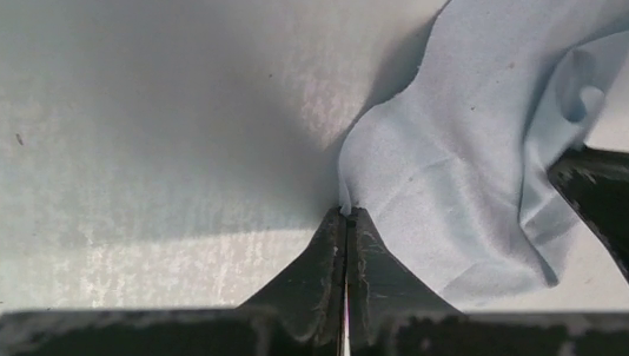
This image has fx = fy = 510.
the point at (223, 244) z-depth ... 14.3 cm
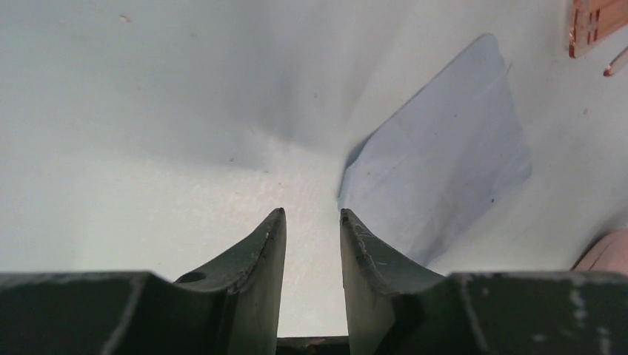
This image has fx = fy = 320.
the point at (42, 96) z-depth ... 11.8 cm
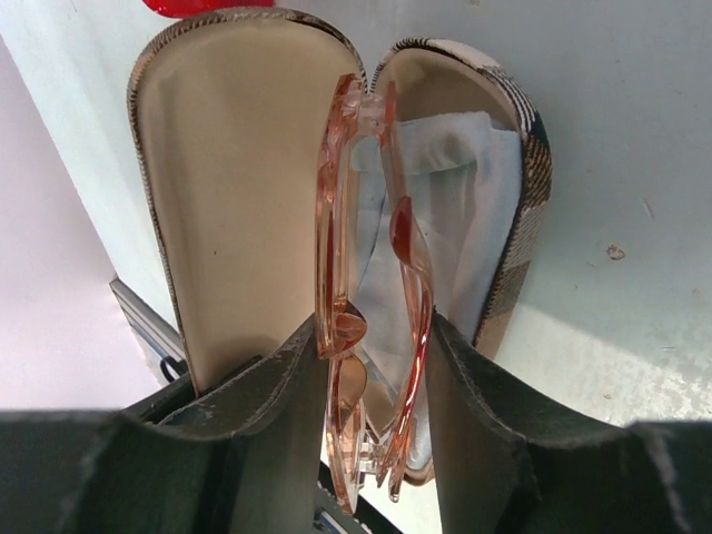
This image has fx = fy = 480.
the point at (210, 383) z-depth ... 17.8 cm
